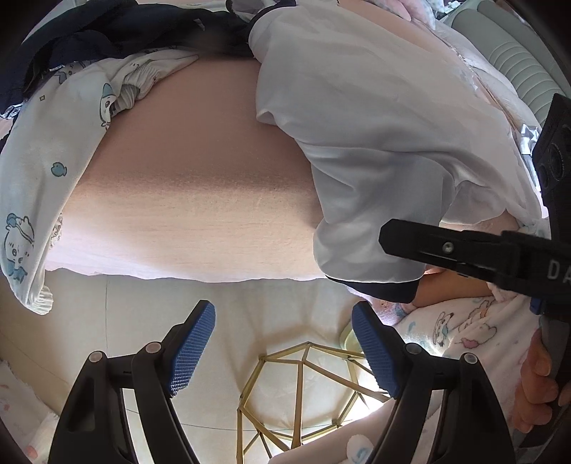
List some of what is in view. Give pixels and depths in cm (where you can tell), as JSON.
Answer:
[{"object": "navy cuff", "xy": [381, 289], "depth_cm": 12.3}, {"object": "pale printed baby garment", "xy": [46, 150]}, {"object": "navy garment", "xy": [106, 32]}, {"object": "white shirt", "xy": [374, 125]}]

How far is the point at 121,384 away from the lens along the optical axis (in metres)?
0.052

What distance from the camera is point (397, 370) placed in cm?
6.4

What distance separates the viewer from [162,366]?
0.198 ft

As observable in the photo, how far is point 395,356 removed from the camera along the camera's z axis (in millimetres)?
71

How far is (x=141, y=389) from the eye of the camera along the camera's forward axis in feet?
0.149

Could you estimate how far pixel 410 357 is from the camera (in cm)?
6.8

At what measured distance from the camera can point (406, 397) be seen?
49 millimetres

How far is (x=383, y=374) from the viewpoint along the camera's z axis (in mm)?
72
